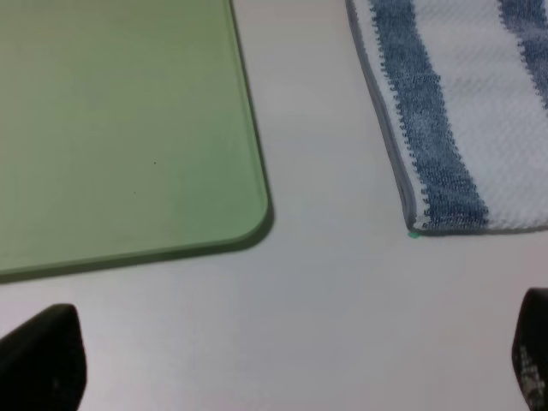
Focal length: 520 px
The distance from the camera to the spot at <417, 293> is 37.5 centimetres.
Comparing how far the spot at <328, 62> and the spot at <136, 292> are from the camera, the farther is the spot at <328, 62>.
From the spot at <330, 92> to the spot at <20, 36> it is 30.1 centimetres.
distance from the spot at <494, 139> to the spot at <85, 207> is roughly 33.9 centimetres
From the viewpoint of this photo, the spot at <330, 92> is 48.1 centimetres away.
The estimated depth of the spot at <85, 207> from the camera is 40.1 centimetres.
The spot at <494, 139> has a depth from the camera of 44.4 centimetres.
